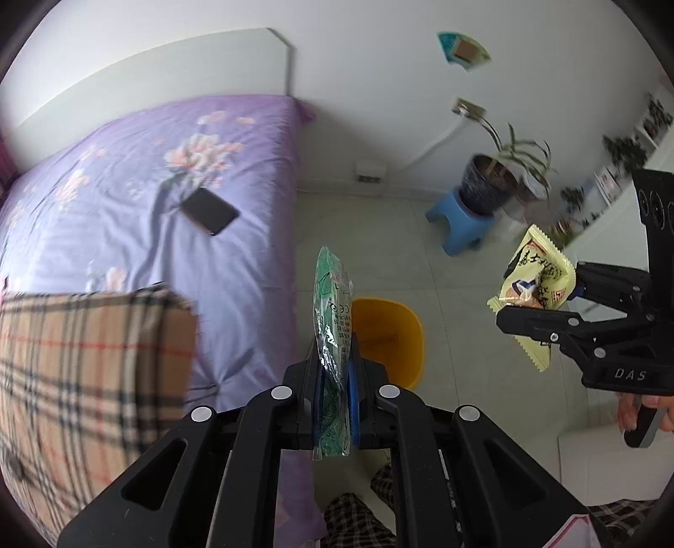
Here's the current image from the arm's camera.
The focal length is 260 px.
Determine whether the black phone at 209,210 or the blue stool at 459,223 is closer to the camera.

It's the black phone.

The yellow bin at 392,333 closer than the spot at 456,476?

no

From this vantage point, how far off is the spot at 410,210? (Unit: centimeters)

126.2 centimeters.

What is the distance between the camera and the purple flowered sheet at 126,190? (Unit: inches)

Estimated at 20.6 inches.

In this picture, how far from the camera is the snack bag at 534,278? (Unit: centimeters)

Depth: 11.8 centimeters.

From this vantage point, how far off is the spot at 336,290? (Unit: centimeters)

Around 10.6 centimeters.

